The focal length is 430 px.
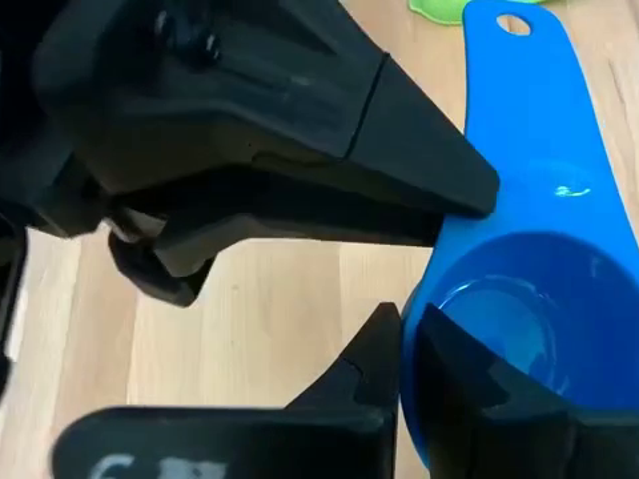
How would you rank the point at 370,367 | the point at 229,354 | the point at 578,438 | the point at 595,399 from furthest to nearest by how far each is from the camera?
the point at 229,354
the point at 595,399
the point at 370,367
the point at 578,438

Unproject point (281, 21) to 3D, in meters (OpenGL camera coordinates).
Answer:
(-0.008, 0.045, -0.091)

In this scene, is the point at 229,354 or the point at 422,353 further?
the point at 229,354

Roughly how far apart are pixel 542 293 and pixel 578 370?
2.4 centimetres

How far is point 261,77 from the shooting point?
0.292ft

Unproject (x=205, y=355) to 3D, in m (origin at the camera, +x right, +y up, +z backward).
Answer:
(-0.073, -0.075, -0.286)

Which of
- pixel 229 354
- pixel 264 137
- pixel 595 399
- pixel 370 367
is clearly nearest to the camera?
pixel 370 367

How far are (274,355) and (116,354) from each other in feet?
0.351

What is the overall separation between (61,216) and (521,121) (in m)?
0.123

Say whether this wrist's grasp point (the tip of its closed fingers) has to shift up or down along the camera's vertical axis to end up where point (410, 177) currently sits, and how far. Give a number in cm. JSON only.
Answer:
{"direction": "up", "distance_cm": 3.4}

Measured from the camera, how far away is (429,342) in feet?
0.263

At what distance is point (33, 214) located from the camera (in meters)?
0.100

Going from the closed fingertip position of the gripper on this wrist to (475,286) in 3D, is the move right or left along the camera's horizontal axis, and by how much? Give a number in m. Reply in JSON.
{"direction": "right", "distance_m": 0.026}

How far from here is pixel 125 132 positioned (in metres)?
0.089

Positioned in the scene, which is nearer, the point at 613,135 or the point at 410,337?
the point at 410,337

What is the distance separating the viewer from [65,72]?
0.078 metres

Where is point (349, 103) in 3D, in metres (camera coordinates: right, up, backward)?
(0.007, 0.029, -0.091)

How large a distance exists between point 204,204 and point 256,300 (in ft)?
0.575

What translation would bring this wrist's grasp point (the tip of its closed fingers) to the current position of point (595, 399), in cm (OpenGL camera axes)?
(5.6, -2.4, -0.4)

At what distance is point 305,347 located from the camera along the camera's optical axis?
0.275 metres

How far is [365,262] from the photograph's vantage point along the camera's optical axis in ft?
0.938

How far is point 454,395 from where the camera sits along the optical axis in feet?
0.212

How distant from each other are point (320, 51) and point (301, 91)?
1.0cm

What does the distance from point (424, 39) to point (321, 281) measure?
0.211 meters

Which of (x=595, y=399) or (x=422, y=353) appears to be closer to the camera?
(x=422, y=353)

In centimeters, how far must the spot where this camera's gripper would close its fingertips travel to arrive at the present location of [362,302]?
17.1

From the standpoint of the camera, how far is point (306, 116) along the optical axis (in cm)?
9.0
